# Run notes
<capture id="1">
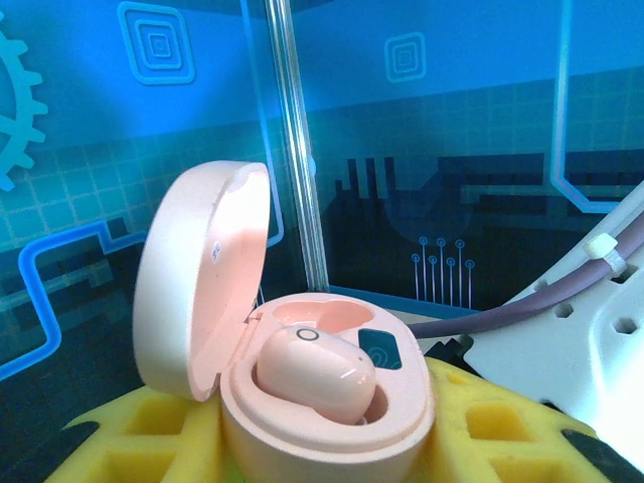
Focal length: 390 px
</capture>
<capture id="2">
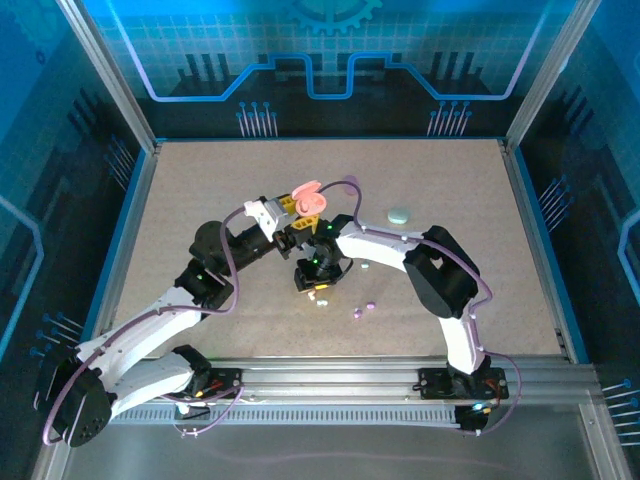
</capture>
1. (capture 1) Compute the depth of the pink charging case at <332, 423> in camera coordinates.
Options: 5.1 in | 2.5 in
2.5 in
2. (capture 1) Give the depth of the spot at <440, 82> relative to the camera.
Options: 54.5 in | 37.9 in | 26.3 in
26.3 in
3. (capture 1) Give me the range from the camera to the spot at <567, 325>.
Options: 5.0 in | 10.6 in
5.0 in
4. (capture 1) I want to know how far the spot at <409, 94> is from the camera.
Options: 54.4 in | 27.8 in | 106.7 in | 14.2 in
27.8 in
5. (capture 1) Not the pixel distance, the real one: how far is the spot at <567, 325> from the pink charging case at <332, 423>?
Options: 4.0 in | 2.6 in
4.0 in
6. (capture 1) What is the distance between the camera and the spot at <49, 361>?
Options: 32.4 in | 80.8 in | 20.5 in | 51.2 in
20.5 in
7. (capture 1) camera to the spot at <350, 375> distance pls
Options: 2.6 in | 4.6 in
2.6 in
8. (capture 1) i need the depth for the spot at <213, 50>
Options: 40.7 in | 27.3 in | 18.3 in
27.3 in
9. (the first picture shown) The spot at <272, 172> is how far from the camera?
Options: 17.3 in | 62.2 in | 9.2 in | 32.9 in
32.9 in
